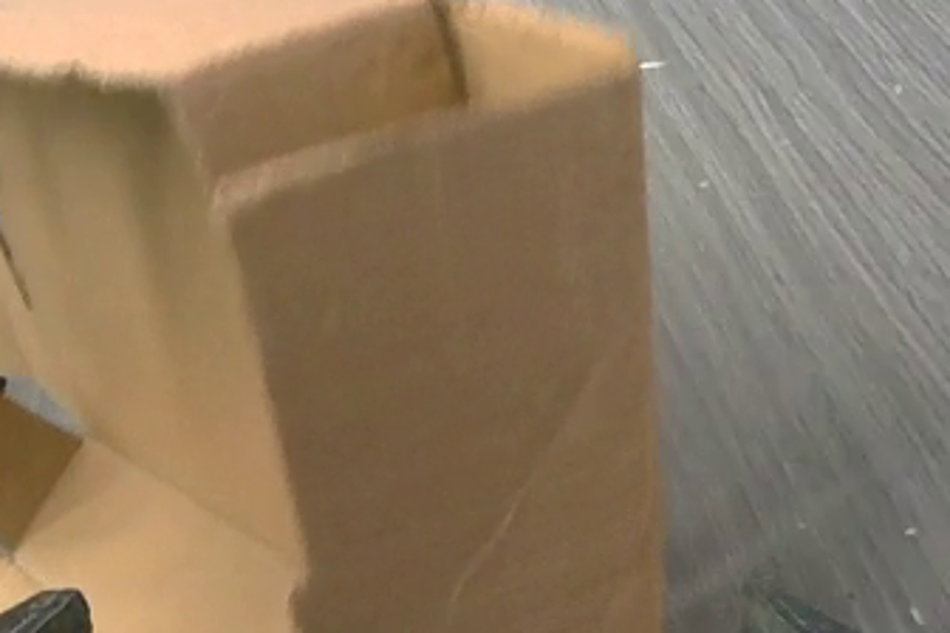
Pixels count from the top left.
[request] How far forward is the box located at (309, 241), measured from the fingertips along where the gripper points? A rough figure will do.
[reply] about 0.02 m
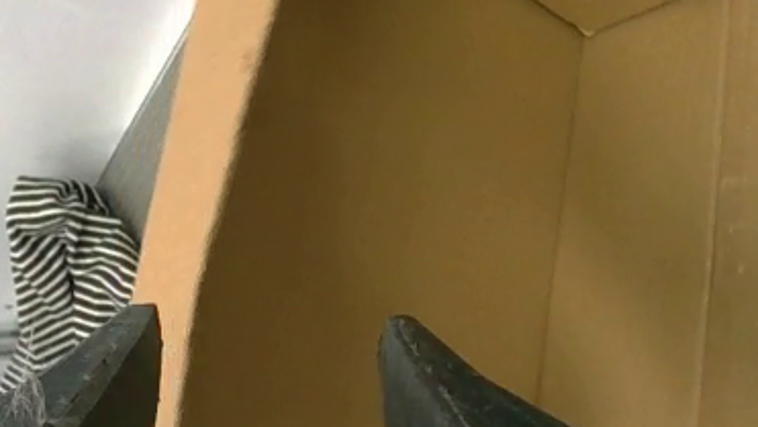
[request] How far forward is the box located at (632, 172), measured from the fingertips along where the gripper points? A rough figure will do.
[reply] about 0.13 m
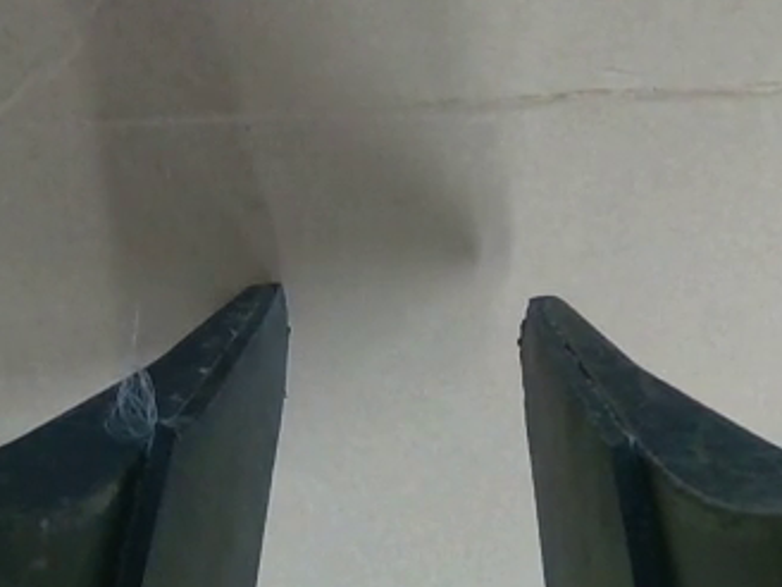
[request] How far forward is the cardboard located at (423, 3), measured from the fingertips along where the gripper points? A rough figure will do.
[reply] about 0.03 m
